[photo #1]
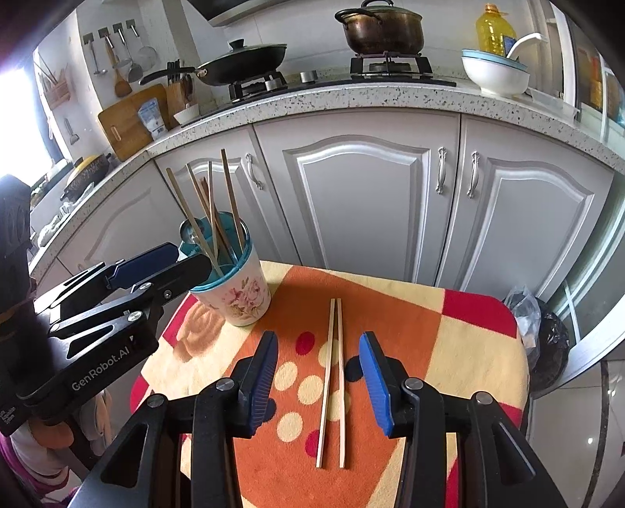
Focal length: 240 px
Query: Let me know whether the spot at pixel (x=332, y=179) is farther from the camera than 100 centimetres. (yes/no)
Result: no
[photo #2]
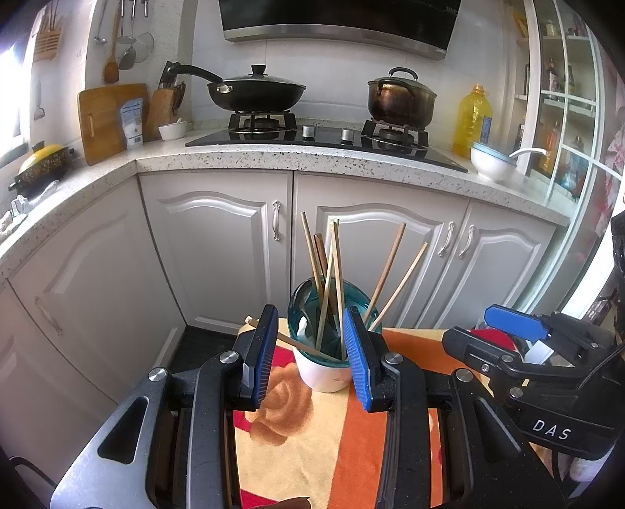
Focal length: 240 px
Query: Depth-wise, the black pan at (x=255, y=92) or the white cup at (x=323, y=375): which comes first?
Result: the white cup
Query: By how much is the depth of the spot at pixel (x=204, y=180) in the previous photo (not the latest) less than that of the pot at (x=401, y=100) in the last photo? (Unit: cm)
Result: 24.5 centimetres
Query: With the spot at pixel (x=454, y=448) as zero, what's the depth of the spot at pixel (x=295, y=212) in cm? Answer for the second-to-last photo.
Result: 45.3 centimetres
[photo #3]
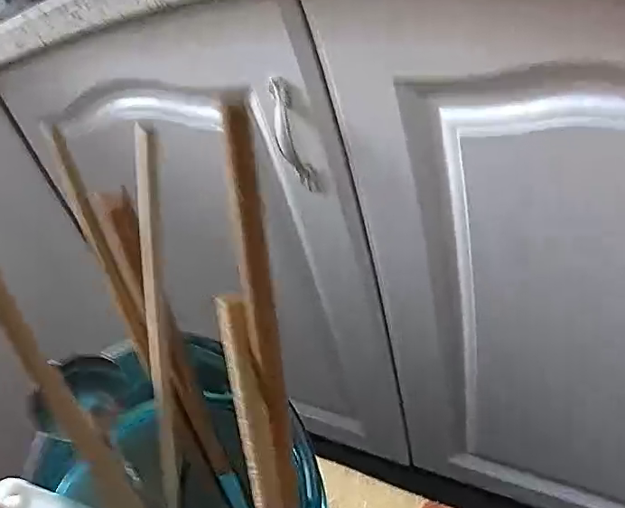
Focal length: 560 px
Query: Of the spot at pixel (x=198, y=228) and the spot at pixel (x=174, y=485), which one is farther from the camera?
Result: the spot at pixel (x=198, y=228)
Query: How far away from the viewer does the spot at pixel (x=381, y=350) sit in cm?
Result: 61.1 centimetres
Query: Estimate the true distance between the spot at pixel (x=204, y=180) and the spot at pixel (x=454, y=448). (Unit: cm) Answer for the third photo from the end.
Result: 47.5 centimetres
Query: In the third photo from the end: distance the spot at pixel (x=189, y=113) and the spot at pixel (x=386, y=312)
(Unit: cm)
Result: 100.3 centimetres
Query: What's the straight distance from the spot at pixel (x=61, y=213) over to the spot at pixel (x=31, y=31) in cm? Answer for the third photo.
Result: 31.2 centimetres
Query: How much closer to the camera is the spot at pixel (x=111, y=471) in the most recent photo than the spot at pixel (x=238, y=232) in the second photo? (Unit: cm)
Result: 45.7 centimetres
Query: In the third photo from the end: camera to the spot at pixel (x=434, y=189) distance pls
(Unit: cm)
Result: 44.5 centimetres
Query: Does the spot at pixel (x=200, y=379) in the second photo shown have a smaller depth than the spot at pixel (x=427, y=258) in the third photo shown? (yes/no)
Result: yes
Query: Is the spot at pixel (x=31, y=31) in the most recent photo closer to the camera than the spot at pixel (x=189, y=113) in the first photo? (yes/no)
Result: yes
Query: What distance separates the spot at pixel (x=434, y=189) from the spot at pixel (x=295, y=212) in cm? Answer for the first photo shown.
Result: 36.8 centimetres
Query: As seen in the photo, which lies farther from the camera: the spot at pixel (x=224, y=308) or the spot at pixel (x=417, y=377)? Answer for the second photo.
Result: the spot at pixel (x=224, y=308)
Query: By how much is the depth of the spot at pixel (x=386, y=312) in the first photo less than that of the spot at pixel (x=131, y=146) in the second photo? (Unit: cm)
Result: 30.6 centimetres
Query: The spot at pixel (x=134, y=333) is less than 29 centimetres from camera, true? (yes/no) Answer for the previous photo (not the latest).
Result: no
